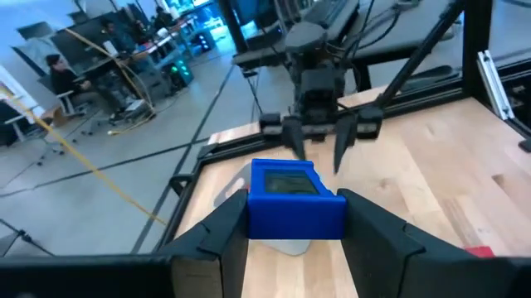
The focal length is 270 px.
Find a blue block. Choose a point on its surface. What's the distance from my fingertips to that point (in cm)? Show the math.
Where the fingertips would meet: pixel (292, 198), depth ≈ 11.0 cm
Blue block: pixel (296, 201), depth ≈ 9.4 cm
Forward = object depth - fingertip depth = 9.4 - 11.0 = -1.6 cm
Right of the fingertips ≈ 0.0 cm
Down from the fingertips ≈ -0.2 cm
Distance = √(forward² + right² + down²) = √((-1.6)² + 0.0² + (-0.2)²) = 1.6 cm
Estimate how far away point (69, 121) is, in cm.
506.3
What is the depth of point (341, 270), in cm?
41.8
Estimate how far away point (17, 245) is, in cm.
260.7
